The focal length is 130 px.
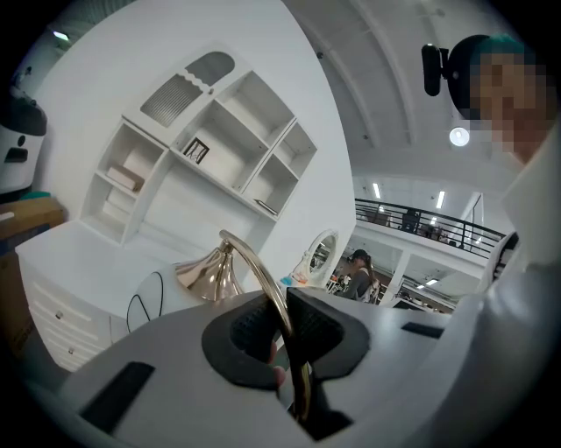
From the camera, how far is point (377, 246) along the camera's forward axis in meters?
3.661

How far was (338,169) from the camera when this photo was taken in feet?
4.970

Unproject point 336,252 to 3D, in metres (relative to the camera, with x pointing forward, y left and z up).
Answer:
(1.926, -0.856, -0.451)

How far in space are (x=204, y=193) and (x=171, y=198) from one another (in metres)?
0.204

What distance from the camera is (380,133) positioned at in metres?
3.073

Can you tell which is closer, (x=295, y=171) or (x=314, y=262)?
(x=295, y=171)

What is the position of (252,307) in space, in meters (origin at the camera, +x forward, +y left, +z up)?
(0.080, 0.019, -0.057)

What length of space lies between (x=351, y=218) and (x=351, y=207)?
17.8cm

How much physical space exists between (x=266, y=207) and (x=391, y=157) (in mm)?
5089

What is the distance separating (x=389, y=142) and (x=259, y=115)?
466.3 cm

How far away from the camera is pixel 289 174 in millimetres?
850

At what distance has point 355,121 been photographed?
3269 mm

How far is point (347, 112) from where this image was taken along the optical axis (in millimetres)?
3142

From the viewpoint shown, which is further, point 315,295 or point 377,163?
point 377,163

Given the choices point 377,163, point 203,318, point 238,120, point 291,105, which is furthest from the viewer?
point 377,163

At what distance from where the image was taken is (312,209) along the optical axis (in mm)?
1364

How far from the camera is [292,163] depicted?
1012 mm

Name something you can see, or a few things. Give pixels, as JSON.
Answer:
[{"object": "gold cone cap", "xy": [206, 275]}]
